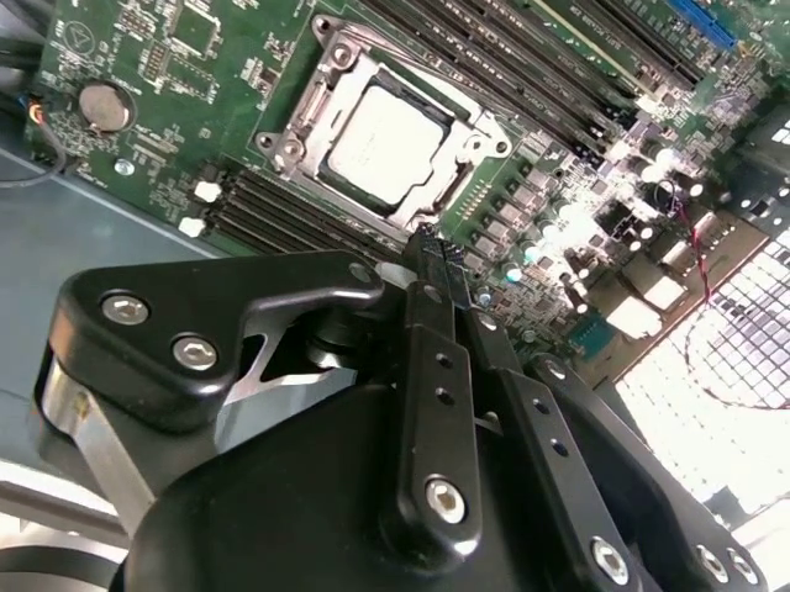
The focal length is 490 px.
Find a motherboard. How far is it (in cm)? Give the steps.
Position in the image: (541, 130)
Edge pixels: (84, 178), (720, 178)
Span in pixels = 720 - 84 = 636 px
True span ≈ 30.8 cm
Distance from the camera = focal length * true span / span in pixels = 490 * 30.8 / 636 = 23.7 cm
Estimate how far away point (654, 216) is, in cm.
24.6
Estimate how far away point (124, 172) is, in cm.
23.1
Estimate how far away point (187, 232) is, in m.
0.228
